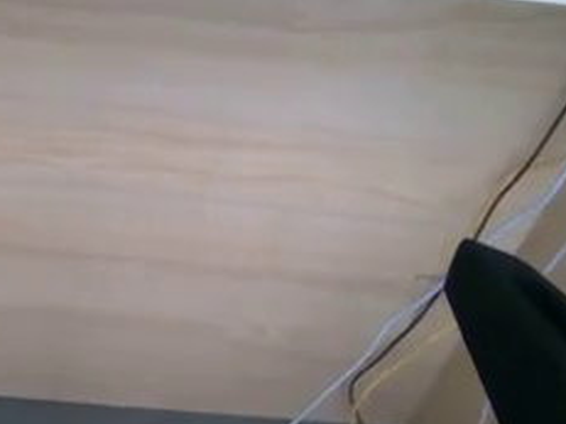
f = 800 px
The distance from the camera to the surface at (25, 128) is 37 in.
The surface at (133, 312) has a depth from the camera of 45 in.
The vector from the surface at (177, 278) to the surface at (35, 270) has a length of 7 in.
In the depth comparison of the surface at (283, 136) and the surface at (84, 381), the closer one is the surface at (283, 136).
From the viewpoint of this photo, the surface at (35, 270) is 42 in away.
Along the camera's viewing axis, the surface at (40, 145) is 37 in out.
